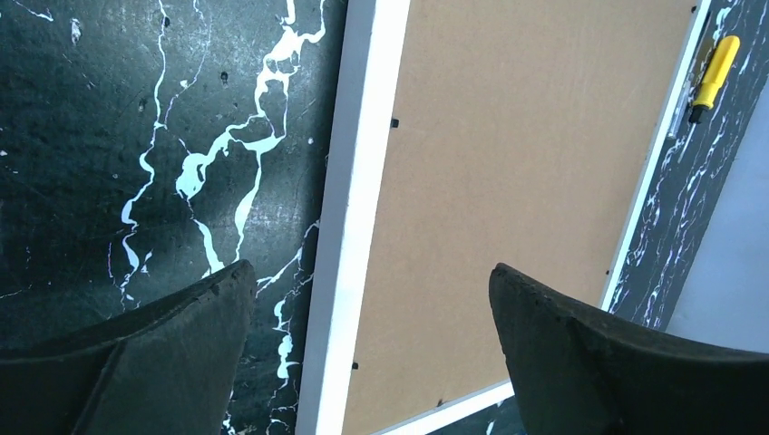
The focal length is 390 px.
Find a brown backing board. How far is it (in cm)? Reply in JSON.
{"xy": [535, 79], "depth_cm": 24.8}
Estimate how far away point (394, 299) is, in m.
0.233
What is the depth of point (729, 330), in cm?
64.1
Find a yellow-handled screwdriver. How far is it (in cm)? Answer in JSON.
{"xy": [725, 54], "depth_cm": 42.7}
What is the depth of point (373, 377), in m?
0.243
